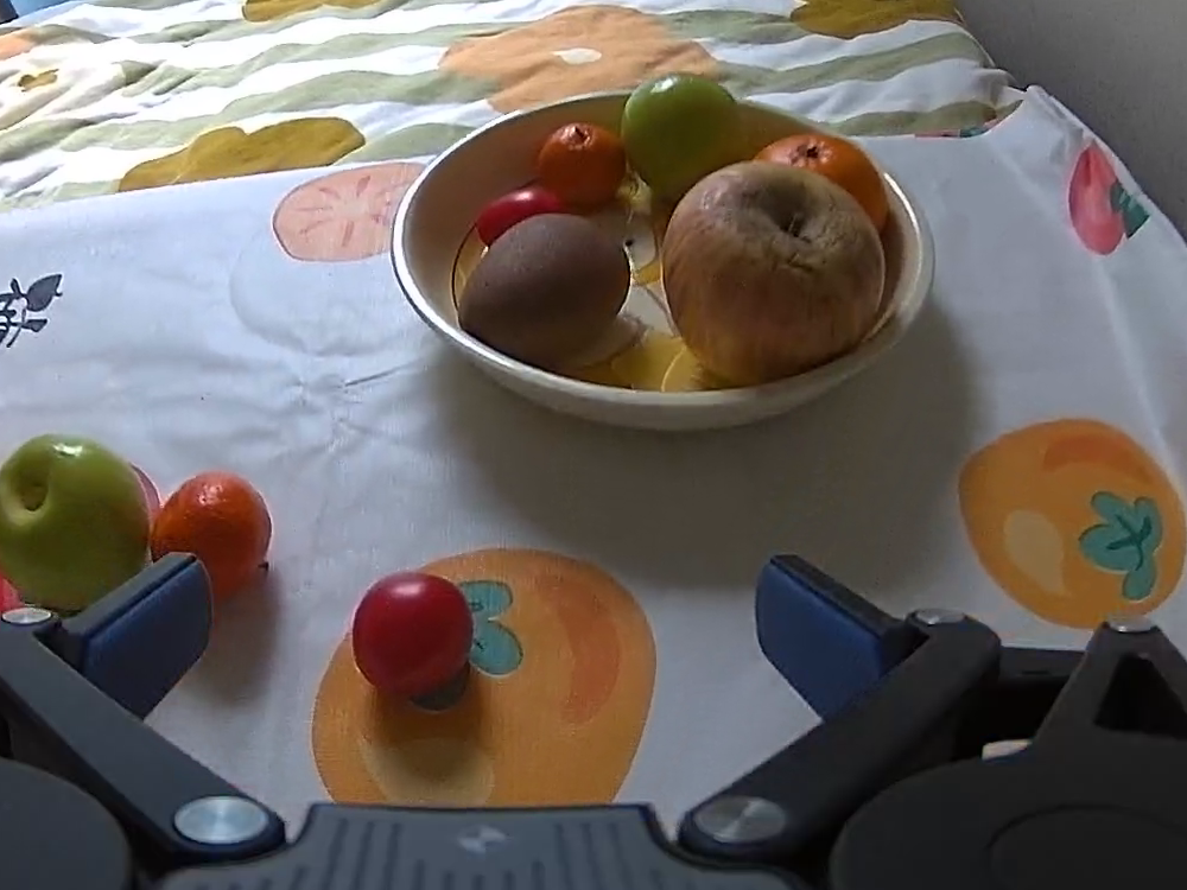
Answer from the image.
To turn away from the green apple seen at column 64, row 519, should the wrist camera pan right or left? right
Which direction, left or right, is a sideways-moving arm going if it passes over the small mandarin seen at column 211, row 528 before the kiwi? right
A bar sliding in from the right side of the image would reach which one last, the red tomato seen at column 413, row 635 or the big brownish apple seen at column 772, row 271? the red tomato
Going from the top of the image toward the bottom, which do you get to later: the kiwi or the red tomato seen at column 413, row 635? the red tomato
Which side of the kiwi, right or left, should a spoon go if it must sit between the kiwi and the green apple seen at column 64, row 519 in the picture? left
